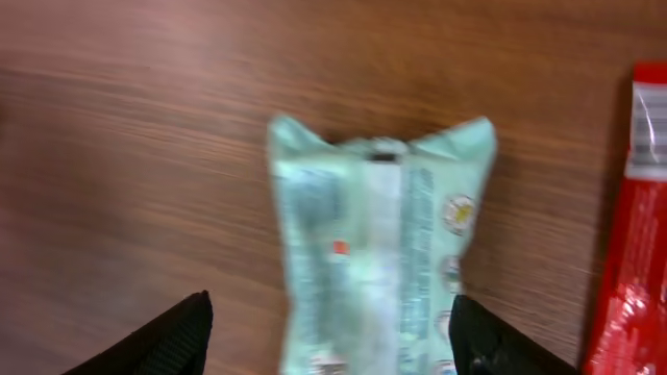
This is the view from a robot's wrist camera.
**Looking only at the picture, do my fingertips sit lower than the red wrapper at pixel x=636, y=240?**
Yes.

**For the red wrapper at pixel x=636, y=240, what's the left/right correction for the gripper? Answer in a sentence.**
The left/right displacement of the red wrapper at pixel x=636, y=240 relative to the tool tip is 11.1 centimeters to the right.

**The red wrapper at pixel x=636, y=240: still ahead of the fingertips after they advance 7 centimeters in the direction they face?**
No

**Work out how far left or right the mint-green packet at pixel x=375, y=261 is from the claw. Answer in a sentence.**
Measured sideways from the fingers, the position of the mint-green packet at pixel x=375, y=261 is 1.6 centimeters to the right.

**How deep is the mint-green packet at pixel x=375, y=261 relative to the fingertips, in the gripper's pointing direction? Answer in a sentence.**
The approach-axis offset between the TCP and the mint-green packet at pixel x=375, y=261 is 2.6 centimeters.

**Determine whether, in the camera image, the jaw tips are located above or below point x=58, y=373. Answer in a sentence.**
In the camera image, the jaw tips are above point x=58, y=373.

